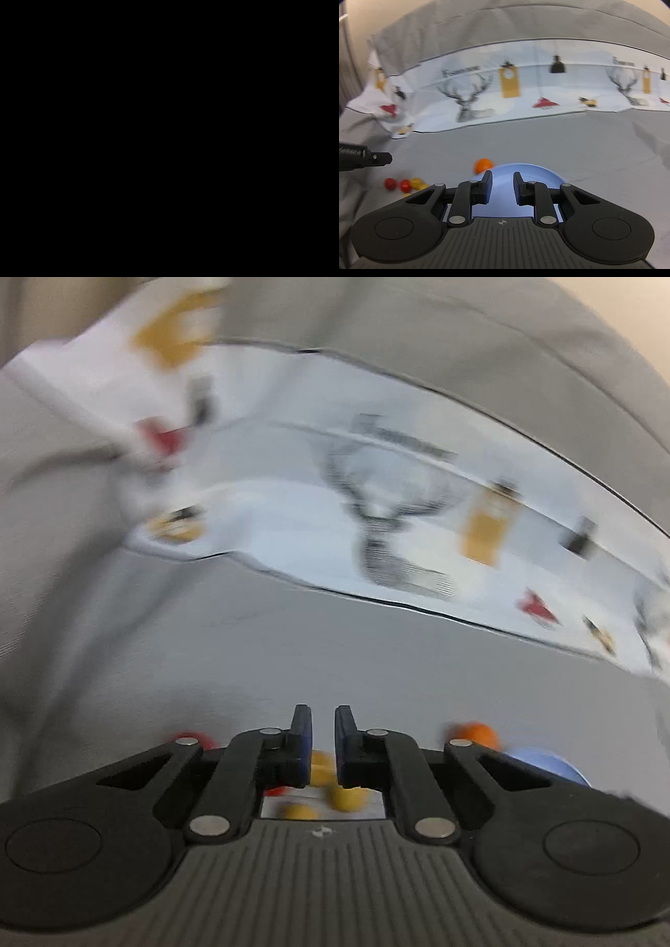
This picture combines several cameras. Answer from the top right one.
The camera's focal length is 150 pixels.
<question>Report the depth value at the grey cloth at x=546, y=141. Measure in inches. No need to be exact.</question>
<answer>approximately 14 inches</answer>
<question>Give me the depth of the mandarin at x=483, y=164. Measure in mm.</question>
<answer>approximately 295 millimeters</answer>
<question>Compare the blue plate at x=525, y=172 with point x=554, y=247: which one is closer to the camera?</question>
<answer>point x=554, y=247</answer>
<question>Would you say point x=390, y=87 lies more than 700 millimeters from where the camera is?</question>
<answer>no</answer>
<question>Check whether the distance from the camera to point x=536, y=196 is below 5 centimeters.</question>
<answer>no</answer>
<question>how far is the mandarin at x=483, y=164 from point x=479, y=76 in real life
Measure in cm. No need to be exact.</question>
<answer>approximately 33 centimeters</answer>
